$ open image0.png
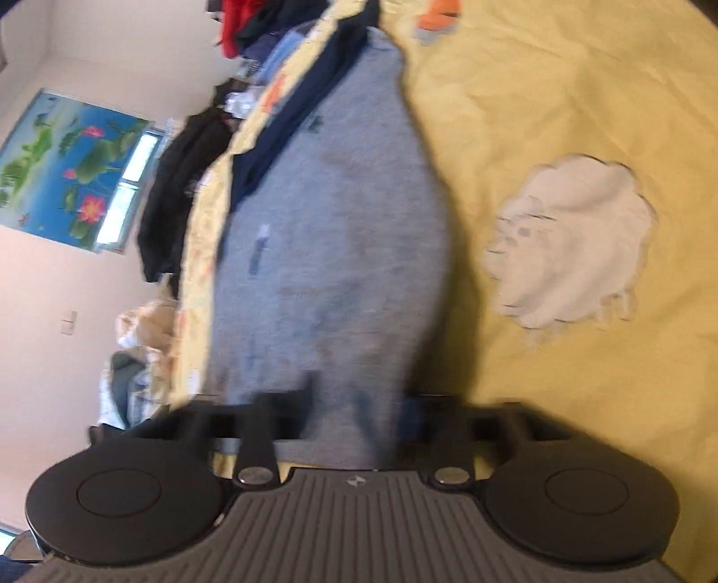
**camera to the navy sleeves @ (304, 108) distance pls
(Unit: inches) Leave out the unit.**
14.6

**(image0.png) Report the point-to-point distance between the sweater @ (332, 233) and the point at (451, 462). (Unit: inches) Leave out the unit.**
7.9

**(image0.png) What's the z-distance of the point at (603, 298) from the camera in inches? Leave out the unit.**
3.5

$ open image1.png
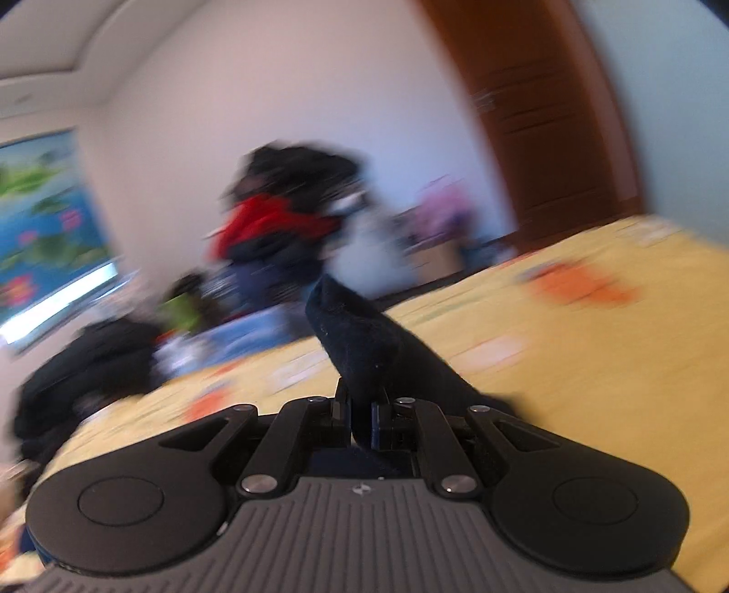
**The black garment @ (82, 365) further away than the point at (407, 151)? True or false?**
false

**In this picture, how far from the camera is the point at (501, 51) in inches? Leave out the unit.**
58.1

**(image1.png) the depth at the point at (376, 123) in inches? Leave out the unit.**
73.8

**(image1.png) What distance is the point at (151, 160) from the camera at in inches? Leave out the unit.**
88.8

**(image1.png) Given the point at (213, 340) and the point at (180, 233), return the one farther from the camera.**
point at (180, 233)

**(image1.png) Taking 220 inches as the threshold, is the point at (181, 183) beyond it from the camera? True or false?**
false

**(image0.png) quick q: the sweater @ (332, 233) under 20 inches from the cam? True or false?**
true

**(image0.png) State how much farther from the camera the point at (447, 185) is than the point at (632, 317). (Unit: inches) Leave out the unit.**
3.2

